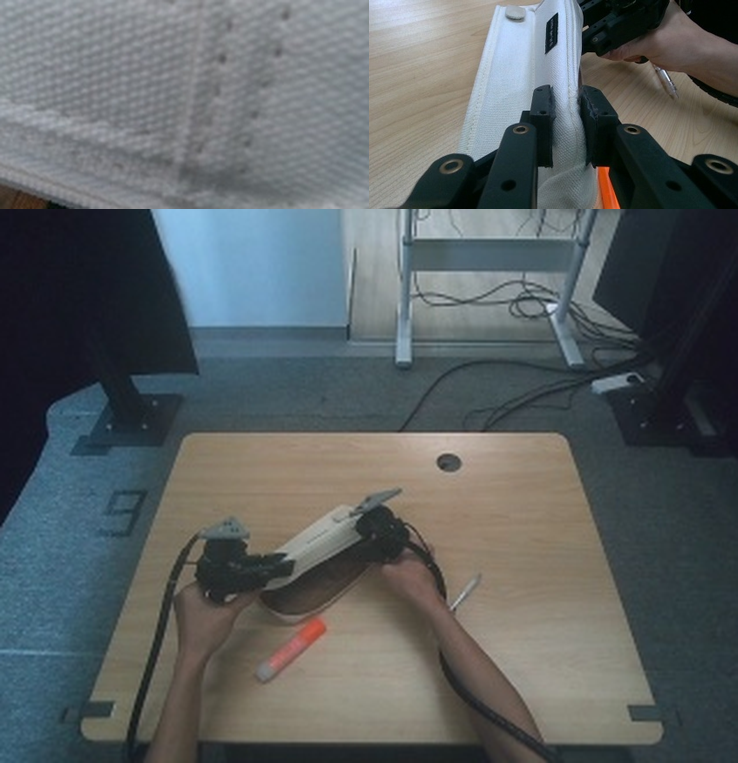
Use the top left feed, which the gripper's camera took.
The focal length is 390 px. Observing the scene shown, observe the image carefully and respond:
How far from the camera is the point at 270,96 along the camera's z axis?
37 mm

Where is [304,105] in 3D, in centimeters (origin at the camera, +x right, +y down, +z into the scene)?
(1.1, 0.0, 3.7)

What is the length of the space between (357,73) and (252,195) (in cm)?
1.6

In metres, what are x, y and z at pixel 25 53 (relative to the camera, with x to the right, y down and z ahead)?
(-0.018, -0.006, 0.041)

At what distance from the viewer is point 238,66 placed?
3.6 cm

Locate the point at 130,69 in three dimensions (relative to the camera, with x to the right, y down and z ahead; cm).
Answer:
(-0.5, -0.3, 3.8)

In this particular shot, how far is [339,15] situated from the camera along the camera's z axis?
35 millimetres

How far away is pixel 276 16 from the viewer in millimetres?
35

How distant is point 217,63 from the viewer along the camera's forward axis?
0.036 m

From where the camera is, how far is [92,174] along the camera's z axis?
43 millimetres

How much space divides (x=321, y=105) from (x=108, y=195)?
24 mm

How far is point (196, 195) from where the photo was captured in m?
0.041

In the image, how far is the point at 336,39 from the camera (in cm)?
3.5

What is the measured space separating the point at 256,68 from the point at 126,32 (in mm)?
14

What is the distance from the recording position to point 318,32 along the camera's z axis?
35mm
